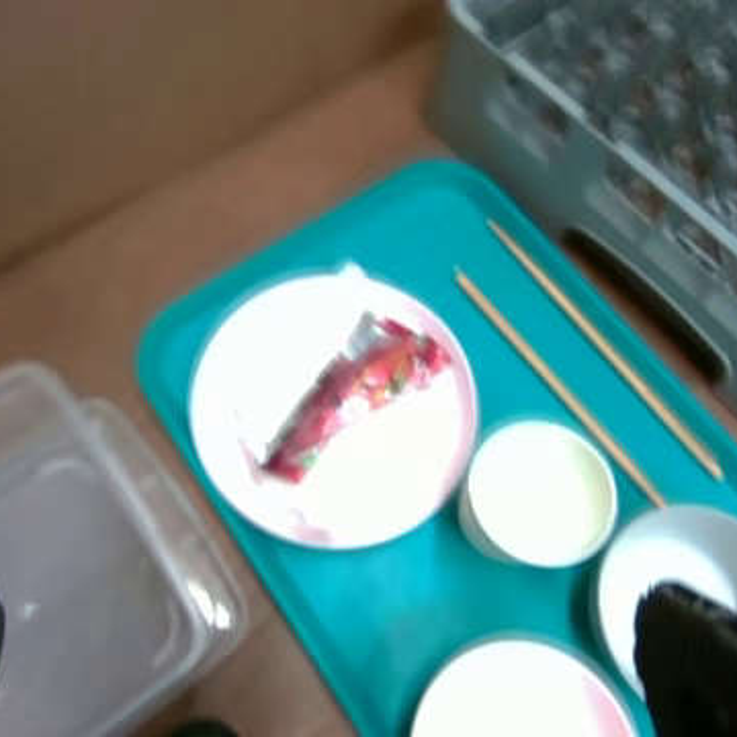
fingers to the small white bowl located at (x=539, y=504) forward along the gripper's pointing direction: 21.4 centimetres.
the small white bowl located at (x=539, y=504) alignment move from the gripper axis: 11.5 centimetres right / 14.6 centimetres down.
